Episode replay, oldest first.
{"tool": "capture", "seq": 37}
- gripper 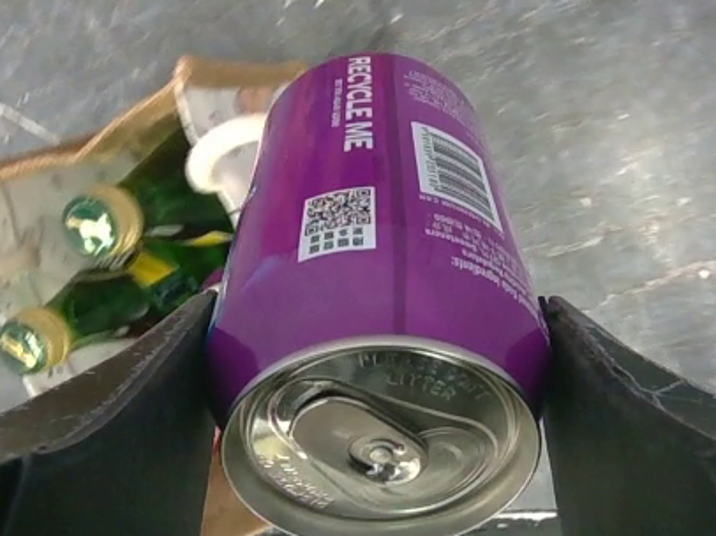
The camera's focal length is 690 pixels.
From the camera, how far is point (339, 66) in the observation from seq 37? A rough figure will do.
Approx. 168 millimetres.
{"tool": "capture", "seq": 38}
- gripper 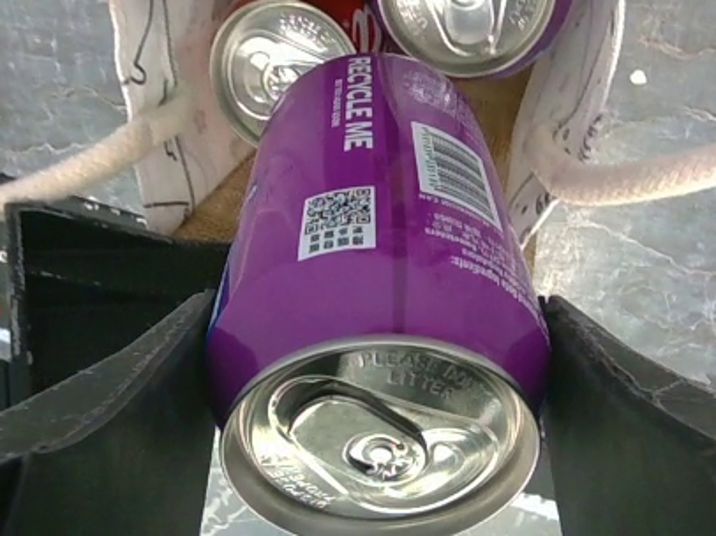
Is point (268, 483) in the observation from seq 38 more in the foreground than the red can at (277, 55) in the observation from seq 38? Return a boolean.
True
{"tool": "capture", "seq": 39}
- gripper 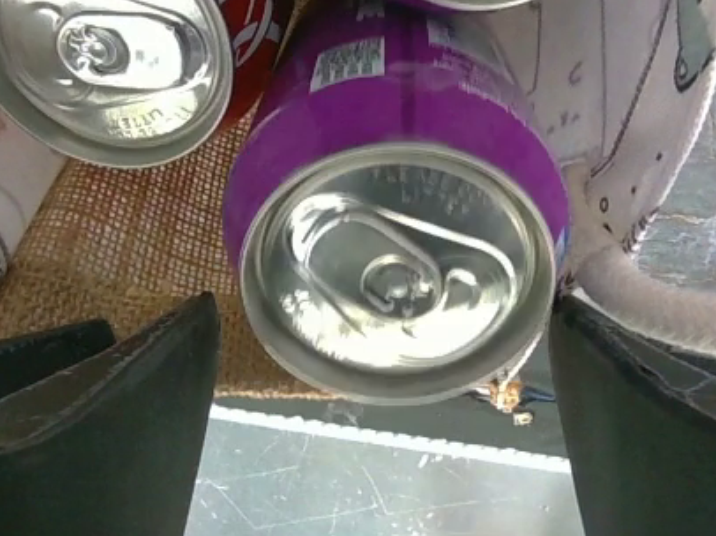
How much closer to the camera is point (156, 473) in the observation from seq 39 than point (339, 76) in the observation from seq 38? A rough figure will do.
52 millimetres.
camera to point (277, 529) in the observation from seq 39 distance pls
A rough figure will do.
Approx. 484 millimetres.
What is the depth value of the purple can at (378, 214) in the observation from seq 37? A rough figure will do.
Approx. 115 millimetres.
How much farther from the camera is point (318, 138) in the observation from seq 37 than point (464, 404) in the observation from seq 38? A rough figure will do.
28 millimetres.
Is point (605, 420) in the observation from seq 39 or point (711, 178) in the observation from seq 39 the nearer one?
Point (605, 420) in the observation from seq 39.
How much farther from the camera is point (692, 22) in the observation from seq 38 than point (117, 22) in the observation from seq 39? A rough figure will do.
160 millimetres.
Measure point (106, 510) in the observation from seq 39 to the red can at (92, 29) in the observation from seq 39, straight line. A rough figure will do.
Approx. 87 millimetres.
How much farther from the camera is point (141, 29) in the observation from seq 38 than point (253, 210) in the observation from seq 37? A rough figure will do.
63 millimetres.
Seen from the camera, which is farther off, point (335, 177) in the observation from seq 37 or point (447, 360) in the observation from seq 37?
Point (335, 177) in the observation from seq 37.
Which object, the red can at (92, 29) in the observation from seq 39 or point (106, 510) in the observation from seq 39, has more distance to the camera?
The red can at (92, 29) in the observation from seq 39.
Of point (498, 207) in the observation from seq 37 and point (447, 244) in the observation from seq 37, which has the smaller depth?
Point (447, 244) in the observation from seq 37.
